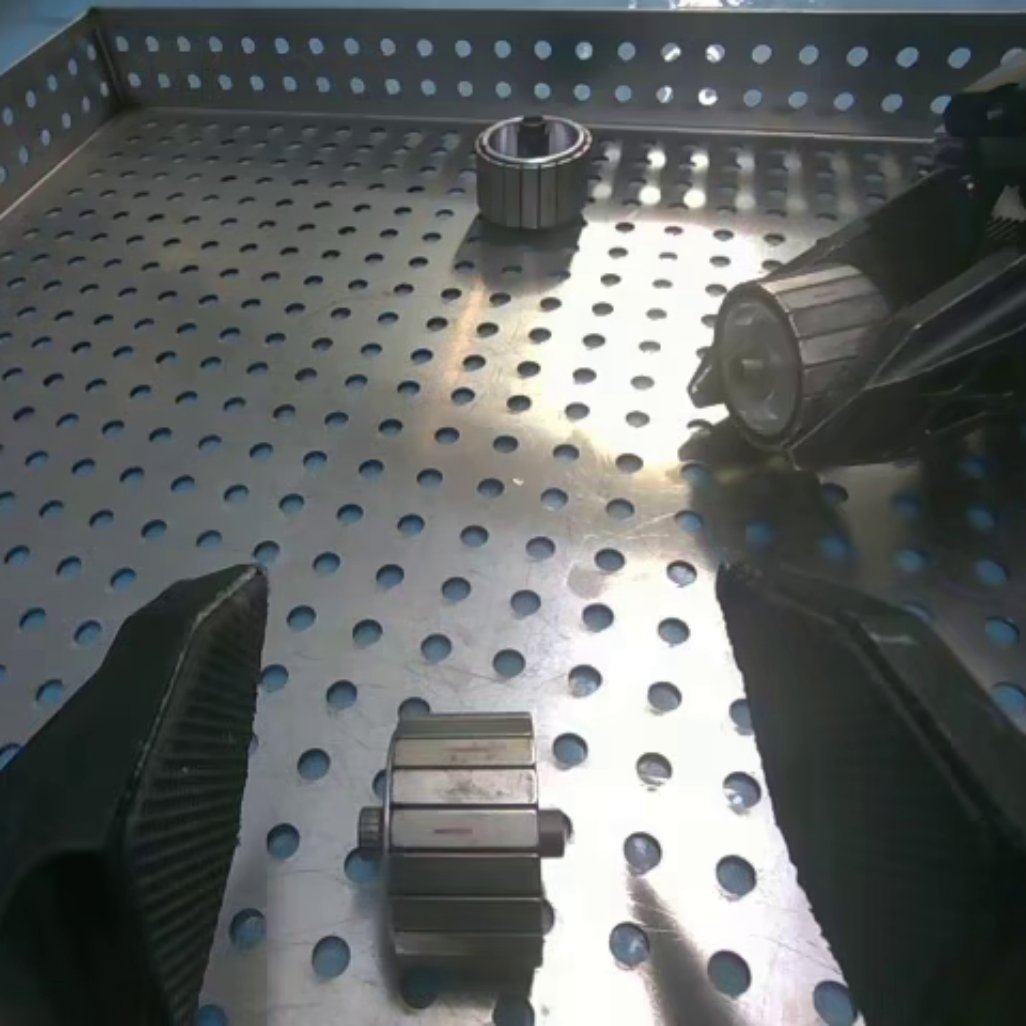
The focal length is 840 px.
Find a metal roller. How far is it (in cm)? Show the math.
Pixel: (529, 159)
Opposite edges: (533, 116), (533, 227)
Size in pixels = 227 − 116 = 111 px
Physical size ≈ 3.6 cm
Distance = focal length × physical size ÷ size in pixels = 840 × 3.6 ÷ 111 = 27.2 cm
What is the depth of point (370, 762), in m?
0.151
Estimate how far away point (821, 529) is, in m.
0.176
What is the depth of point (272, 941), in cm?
13.2
